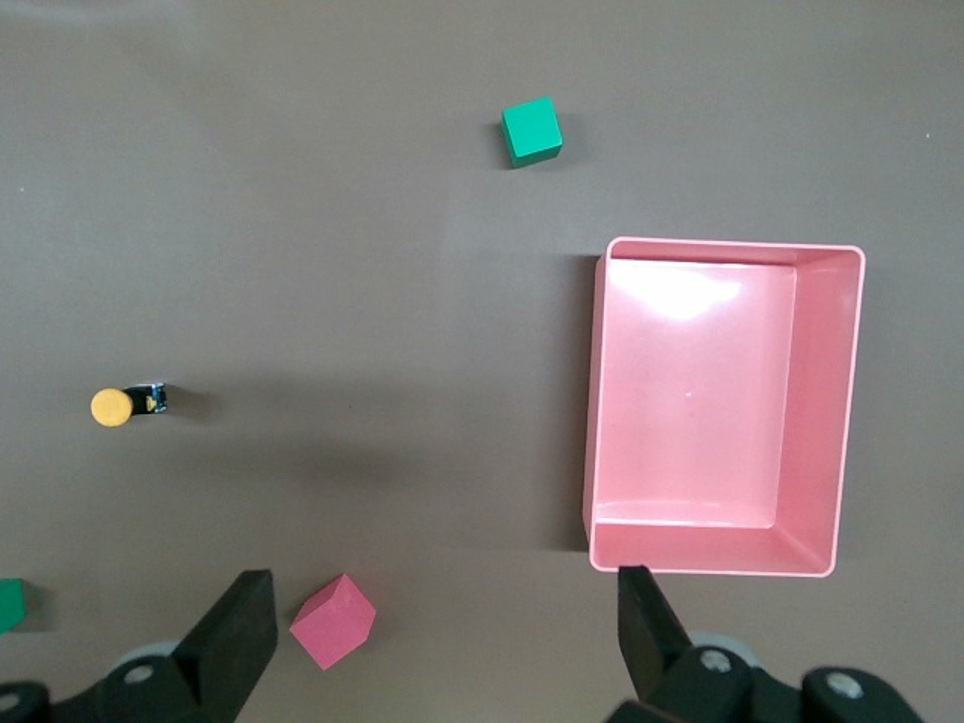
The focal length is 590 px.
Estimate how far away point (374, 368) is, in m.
0.645
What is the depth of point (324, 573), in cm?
67.1
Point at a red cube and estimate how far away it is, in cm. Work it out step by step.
Pixel: (332, 619)
Opposite edges: (304, 647), (365, 596)
Size in pixels = sqrt((365 - 304)^2 + (647 - 596)^2) = 80 px
Real size ≈ 8.1 cm
Distance from the camera = focal length * real size / size in pixels = 590 * 8.1 / 80 = 59.7 cm
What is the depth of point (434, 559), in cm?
66.8
